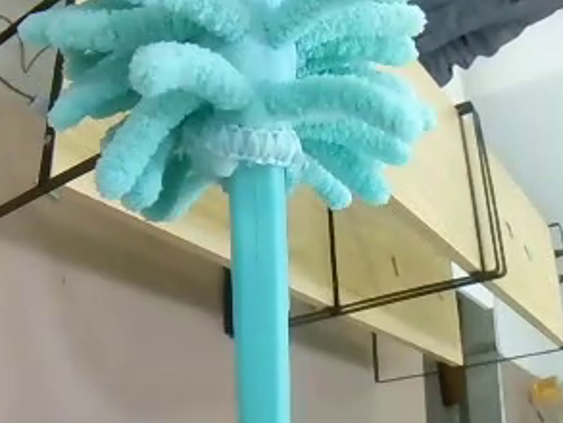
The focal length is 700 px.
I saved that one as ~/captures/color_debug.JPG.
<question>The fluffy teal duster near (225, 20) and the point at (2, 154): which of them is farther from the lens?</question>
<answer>the point at (2, 154)</answer>
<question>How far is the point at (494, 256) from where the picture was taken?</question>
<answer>70.8 centimetres</answer>
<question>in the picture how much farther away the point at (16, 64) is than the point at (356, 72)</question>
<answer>56.1 centimetres</answer>
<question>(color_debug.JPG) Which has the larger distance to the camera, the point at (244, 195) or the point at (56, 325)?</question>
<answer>the point at (56, 325)</answer>
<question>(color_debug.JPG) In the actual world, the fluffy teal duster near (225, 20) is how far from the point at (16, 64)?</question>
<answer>64.7 centimetres</answer>
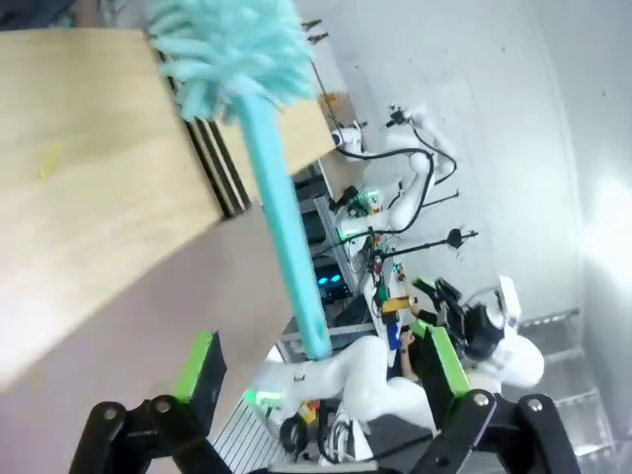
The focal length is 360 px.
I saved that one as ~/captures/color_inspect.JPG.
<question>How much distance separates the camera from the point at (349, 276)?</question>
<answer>209.3 centimetres</answer>
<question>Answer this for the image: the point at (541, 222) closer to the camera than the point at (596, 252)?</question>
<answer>no</answer>
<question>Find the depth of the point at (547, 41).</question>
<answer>233.2 centimetres</answer>
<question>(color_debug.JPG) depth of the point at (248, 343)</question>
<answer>12.9 centimetres</answer>
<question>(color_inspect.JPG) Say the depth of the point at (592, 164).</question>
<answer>227.2 centimetres</answer>
